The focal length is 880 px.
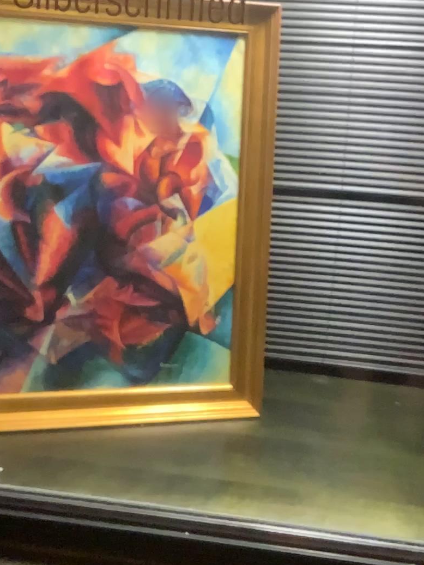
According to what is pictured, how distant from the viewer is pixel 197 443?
1.82 meters

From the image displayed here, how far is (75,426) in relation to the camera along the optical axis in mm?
1603

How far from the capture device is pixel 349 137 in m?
1.30

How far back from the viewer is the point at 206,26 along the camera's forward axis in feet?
4.26

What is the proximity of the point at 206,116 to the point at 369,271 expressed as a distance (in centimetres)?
46

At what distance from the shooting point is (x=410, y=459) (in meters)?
1.80

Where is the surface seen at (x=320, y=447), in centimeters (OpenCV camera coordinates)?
(22, 34, 185)

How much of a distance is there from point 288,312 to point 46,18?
2.65 feet

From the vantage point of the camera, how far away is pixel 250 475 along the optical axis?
1704 millimetres

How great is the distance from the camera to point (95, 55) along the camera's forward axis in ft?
5.95

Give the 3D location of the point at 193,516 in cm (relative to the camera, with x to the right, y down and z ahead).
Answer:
(-3, 39, 150)

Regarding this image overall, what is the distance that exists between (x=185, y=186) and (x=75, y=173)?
22 centimetres

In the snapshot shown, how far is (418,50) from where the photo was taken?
4.16 feet

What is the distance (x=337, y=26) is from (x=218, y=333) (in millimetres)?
701

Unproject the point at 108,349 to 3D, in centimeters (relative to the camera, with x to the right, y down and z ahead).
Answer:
(-22, 14, 186)

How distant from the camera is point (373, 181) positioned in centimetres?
134
